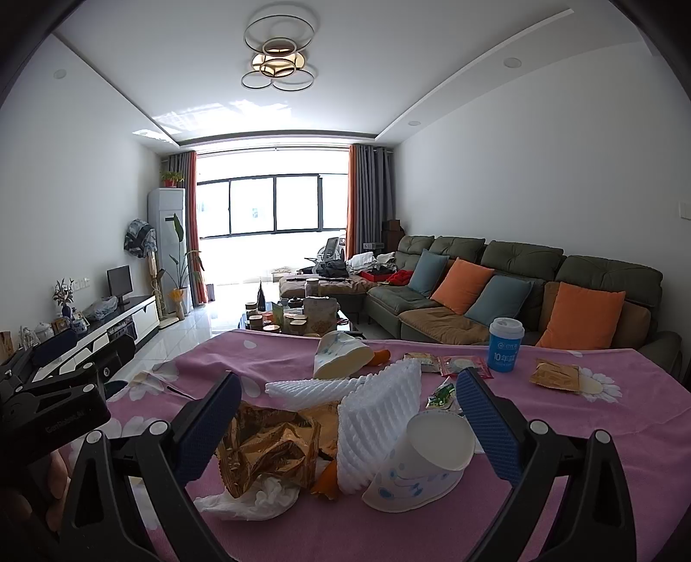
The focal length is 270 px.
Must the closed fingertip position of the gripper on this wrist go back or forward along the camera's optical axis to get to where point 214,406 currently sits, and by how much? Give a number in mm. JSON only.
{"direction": "back", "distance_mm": 49}

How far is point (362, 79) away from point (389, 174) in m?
1.993

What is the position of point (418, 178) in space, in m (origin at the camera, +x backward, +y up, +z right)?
(-3.130, 1.588, 0.926)

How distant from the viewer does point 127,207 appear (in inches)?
85.45

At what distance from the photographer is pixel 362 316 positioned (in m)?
2.735

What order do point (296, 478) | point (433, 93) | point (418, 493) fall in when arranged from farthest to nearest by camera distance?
1. point (433, 93)
2. point (296, 478)
3. point (418, 493)

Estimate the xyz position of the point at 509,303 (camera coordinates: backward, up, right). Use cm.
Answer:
(-137.4, -2.0, 96.5)

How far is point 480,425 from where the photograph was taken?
8.0cm

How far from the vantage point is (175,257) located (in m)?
2.917

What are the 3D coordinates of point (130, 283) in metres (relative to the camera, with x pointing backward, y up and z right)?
(-2.217, 0.179, -2.413)

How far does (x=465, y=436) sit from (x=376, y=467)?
6.8cm

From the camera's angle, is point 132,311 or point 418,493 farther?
point 132,311

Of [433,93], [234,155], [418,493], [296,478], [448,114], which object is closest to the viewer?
[418,493]

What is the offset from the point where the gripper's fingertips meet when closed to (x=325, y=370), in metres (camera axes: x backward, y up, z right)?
(-0.219, -0.059, -0.031)

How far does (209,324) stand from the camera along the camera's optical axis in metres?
2.791

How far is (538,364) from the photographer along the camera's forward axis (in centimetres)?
36.6

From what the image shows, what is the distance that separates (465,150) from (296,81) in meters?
1.787

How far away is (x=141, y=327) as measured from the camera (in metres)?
2.061

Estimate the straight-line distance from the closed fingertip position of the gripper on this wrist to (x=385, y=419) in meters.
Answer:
0.053

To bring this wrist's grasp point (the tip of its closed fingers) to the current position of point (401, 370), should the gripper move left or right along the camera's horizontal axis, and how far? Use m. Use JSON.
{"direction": "right", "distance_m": 0.035}

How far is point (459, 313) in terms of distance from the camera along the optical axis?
1.755m

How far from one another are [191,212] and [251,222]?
1039mm

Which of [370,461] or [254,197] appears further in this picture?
[254,197]

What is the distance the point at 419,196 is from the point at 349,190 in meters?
1.124

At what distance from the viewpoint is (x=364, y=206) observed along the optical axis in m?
3.831

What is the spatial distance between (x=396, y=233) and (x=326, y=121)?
185.4 cm

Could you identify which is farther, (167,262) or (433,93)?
(167,262)
